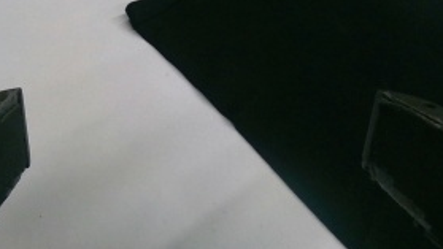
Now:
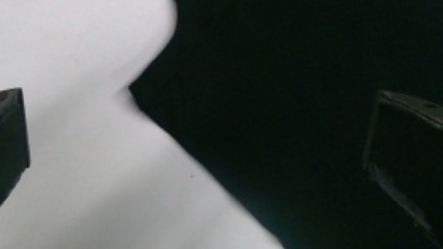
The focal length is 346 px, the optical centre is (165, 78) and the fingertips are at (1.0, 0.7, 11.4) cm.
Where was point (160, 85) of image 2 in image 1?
[150, 15]
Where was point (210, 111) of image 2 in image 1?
[189, 36]
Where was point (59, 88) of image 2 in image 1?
[72, 8]
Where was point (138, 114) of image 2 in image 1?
[131, 32]
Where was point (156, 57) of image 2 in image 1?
out of view
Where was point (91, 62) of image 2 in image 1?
out of view
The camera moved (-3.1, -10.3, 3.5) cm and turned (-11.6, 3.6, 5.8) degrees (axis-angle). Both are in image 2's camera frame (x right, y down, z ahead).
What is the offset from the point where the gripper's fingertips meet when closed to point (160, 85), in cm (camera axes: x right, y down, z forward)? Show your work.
In image 1: (150, 15)
Lens distortion: small
With the camera's turn undone = (150, 15) rotated by (11.6, -3.6, -5.8) degrees = (116, -59)
Parallax in y = -59 - 85 = -144 px
Pixels from centre = -59 - 78 = -137 px
Depth = (focal length * move down - pixels from centre * move ahead) / parallax = (346 * (-10.3) - (-137) * 3.5) / (-144) = (-3563.8 - (-479.5)) / (-144) = -3084.3 / (-144) = 21.4 cm
Right of the camera = (x - centre x) * depth / focal length = (160 - 165) * 21.4 / 346 = -0.3 cm
Down from the camera = (y - centre y) * depth / focal length = (85 - 78) * 21.4 / 346 = 0.4 cm
From the fingertips = (right, down, depth) - fingertips = (-0.3, 0.4, 21.4) - (1.0, 0.7, 11.4) = (-1.3, -0.3, 10.0) cm
Between the fingers? no
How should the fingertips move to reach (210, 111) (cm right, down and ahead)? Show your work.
In image 1: (189, 36)
Lens distortion: small
With the camera's turn undone = (189, 36) rotated by (11.6, -3.6, -5.8) degrees = (160, -39)
Parallax in y = -39 - 111 = -150 px
Pixels from centre = -39 - 78 = -117 px
Depth = (focal length * move down - pixels from centre * move ahead) / parallax = (346 * (-10.3) - (-117) * 3.5) / (-150) = (-3563.8 - (-409.5)) / (-150) = -3154.3 / (-150) = 21.0 cm
Right of the camera = (x - centre x) * depth / focal length = (210 - 165) * 21.0 / 346 = 2.7 cm
Down from the camera = (y - centre y) * depth / focal length = (111 - 78) * 21.0 / 346 = 2.0 cm
From the fingertips = (right, down, depth) - fingertips = (2.7, 2.0, 21.0) - (1.0, 0.7, 11.4) = (1.7, 1.3, 9.6) cm
Between the fingers? no
